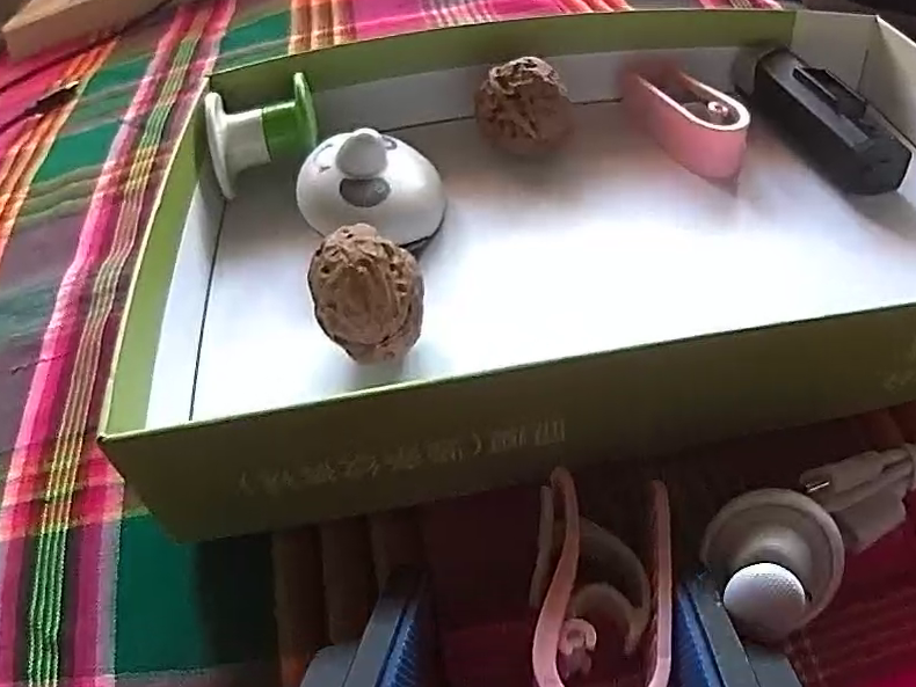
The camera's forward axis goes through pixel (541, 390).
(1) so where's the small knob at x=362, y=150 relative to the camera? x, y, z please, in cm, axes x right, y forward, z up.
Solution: (-4.7, 17.0, 6.4)
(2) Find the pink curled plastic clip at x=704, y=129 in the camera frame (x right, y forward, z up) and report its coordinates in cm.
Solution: (4.6, 19.3, 7.9)
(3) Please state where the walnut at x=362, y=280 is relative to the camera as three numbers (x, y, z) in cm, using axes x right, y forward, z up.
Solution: (-3.7, 13.8, 2.4)
